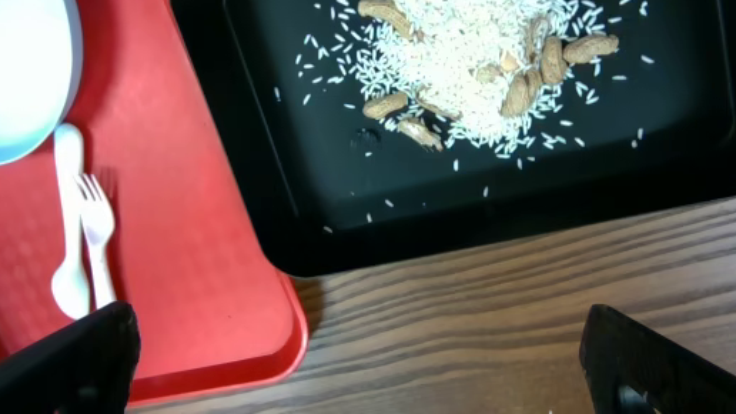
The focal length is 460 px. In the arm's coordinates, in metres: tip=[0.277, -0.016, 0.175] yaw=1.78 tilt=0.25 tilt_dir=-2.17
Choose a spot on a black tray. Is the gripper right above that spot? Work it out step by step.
Black tray: at (334, 186)
Going straight down, the gripper lands at: (415, 141)
Gap right in the picture ~ -0.049 m
Gap up in the picture ~ -0.032 m
Picture right, in the arm's axes = (cos(yaw), sin(yaw)) = (cos(1.78), sin(1.78)) = (-0.208, 0.978)
Picture up, in the arm's axes = (-sin(yaw), cos(yaw)) = (-0.978, -0.208)
Move = gap right * picture right + gap up * picture up = -0.049 * (-0.208, 0.978) + (-0.032) * (-0.978, -0.208) = (0.041, -0.041) m
Goal = tip + move = (0.277, -0.016) + (0.041, -0.041) = (0.318, -0.057) m
Length of the move = sqrt(0.041**2 + (-0.041)**2) = 0.058 m
Lined up (within 0.02 m)? 0.058 >= 0.02, so no
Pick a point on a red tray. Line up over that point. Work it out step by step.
Red tray: at (193, 186)
Going straight down, the gripper lands at: (415, 141)
Gap right in the picture ~ -0.146 m
Gap up in the picture ~ -0.038 m
Picture right, in the arm's axes = (cos(yaw), sin(yaw)) = (cos(1.78), sin(1.78)) = (-0.208, 0.978)
Picture up, in the arm's axes = (-sin(yaw), cos(yaw)) = (-0.978, -0.208)
Move = gap right * picture right + gap up * picture up = -0.146 * (-0.208, 0.978) + (-0.038) * (-0.978, -0.208) = (0.068, -0.135) m
Goal = tip + move = (0.277, -0.016) + (0.068, -0.135) = (0.345, -0.151) m
Length of the move = sqrt(0.068**2 + (-0.135)**2) = 0.151 m
Lined up before moving (within 0.02 m)? 0.151 >= 0.02, so no
